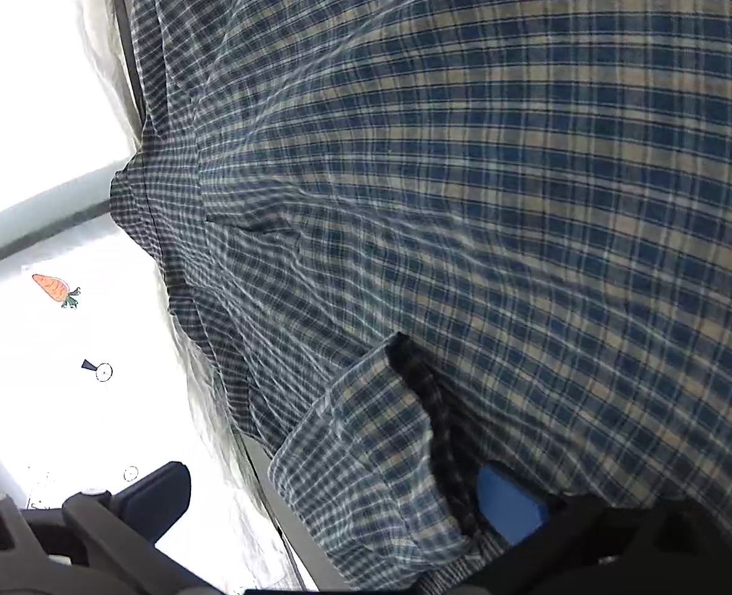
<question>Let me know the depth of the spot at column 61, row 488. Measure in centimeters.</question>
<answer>The spot at column 61, row 488 sits about 54 centimetres away.</answer>
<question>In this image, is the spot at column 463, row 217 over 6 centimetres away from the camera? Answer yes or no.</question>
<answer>yes</answer>
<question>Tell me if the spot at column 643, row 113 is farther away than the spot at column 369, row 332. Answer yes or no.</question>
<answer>no</answer>
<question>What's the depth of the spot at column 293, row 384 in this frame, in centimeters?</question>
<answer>Roughly 32 centimetres.</answer>
